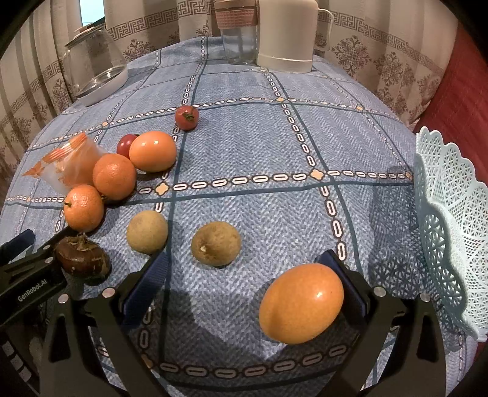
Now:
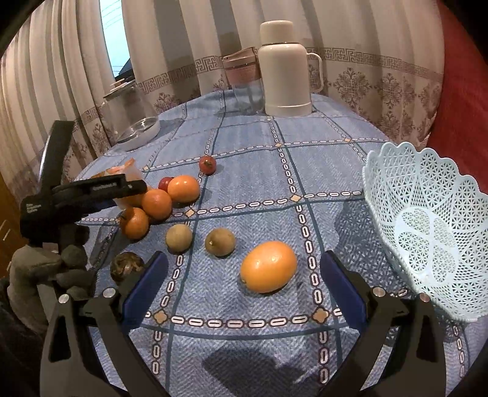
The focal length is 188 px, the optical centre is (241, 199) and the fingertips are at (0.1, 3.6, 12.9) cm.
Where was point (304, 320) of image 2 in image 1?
[342, 350]
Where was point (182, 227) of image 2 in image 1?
[151, 216]
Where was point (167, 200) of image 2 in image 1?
[129, 171]
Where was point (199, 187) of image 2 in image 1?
[175, 148]
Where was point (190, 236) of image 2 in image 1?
[164, 231]
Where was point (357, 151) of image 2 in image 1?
[372, 123]
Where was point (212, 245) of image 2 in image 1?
[205, 252]
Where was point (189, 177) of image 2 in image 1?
[160, 135]
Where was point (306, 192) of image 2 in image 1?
[329, 168]
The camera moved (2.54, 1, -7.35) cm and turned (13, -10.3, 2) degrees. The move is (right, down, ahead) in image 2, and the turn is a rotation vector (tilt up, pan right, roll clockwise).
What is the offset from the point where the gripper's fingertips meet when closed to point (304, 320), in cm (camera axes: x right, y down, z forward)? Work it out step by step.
Match in image 1: (342, 350)
Lens distortion: too large to triangulate
Depth ~ 11.0 cm
Right of the camera ~ 4.5 cm
Down from the camera ~ 8.7 cm
Offset = (right, down, depth) - fingertips = (4.5, 8.7, 11.0) - (0.1, 3.6, 12.9) = (4.4, 5.1, -1.9) cm
Between the fingers? no
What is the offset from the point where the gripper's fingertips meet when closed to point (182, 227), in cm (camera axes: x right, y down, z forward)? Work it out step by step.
Match in image 1: (151, 216)
Lens distortion: small
With the camera's turn undone = (151, 216) rotated by (-13, 10.3, -2) degrees = (188, 261)
Shift in y = 261 - 227 = 34 px
Pixels from centre = 261 - 199 = 62 px
Depth = (focal length * move down - pixels from centre * move ahead) / shift = (188 * 1 - 62 * (-7.35)) / 34 = (188 - (-455.7)) / 34 = 643.7 / 34 = 18.9 cm
Right of the camera ~ -6.2 cm
Down from the camera ~ 3.0 cm
Offset = (right, down, depth) - fingertips = (-6.2, 3.0, 18.9) - (0.1, 3.6, 12.9) = (-6.3, -0.6, 6.0) cm
Between the fingers? no
